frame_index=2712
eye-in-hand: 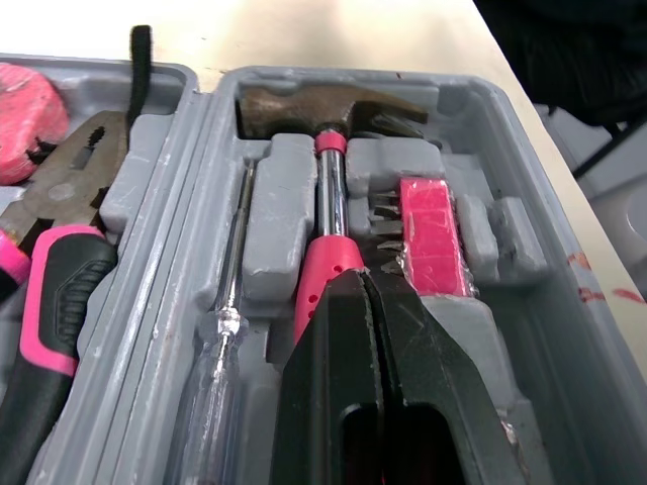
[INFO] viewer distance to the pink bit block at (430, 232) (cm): 12
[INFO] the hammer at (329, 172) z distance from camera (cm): 14
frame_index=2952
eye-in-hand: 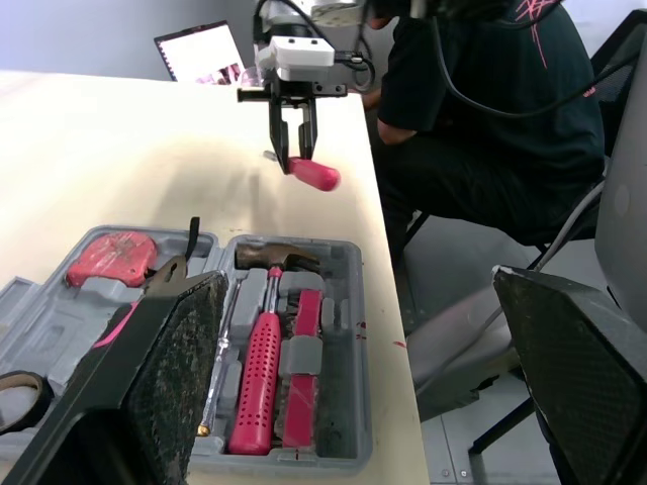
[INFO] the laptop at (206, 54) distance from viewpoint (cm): 105
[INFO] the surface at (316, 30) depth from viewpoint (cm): 31
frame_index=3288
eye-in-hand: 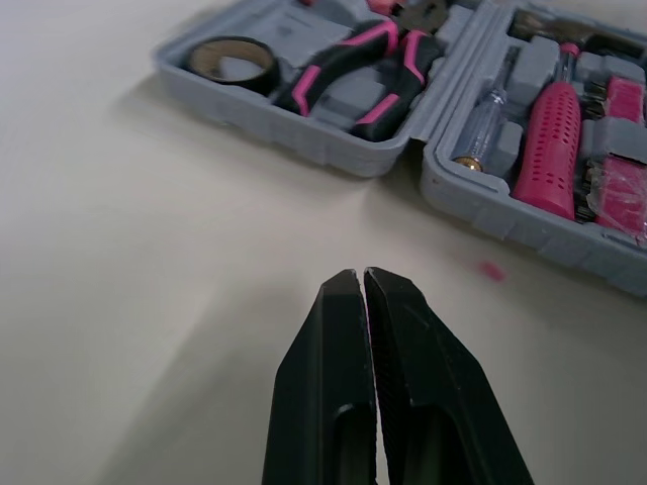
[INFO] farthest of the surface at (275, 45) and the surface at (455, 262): surface at (275, 45)
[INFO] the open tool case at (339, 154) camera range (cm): 15
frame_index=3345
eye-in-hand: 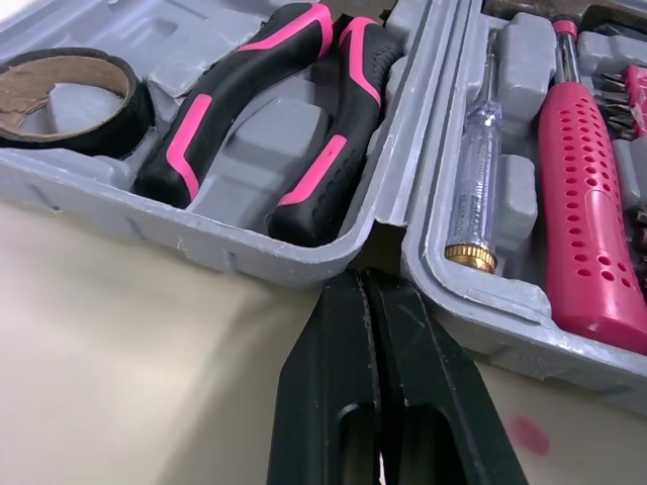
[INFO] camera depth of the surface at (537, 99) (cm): 13
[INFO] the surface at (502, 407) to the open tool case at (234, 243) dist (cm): 7
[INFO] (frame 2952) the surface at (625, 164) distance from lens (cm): 22
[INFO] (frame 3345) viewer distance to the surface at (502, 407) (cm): 9
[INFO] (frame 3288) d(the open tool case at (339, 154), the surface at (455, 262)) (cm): 6
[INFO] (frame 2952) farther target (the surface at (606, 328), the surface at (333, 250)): surface at (333, 250)
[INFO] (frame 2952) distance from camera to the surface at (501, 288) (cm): 10
